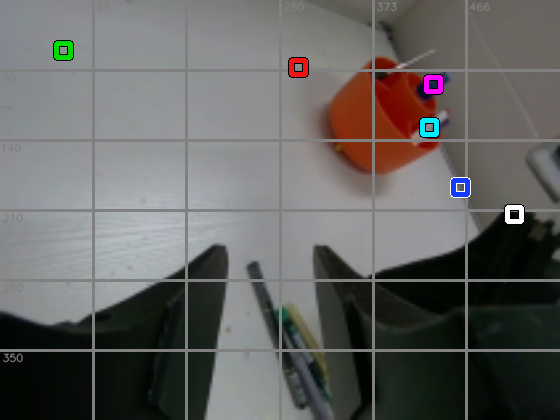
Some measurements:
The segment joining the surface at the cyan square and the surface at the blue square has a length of 12.3in.
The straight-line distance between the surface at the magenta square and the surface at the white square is 10.5in.
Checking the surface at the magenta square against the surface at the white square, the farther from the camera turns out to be the surface at the magenta square.
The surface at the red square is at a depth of 20.4in.
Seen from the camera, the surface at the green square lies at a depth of 12.2in.
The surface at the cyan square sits 18.6in from the camera.
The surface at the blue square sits 28.5in from the camera.
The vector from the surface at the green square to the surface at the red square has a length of 12.4in.
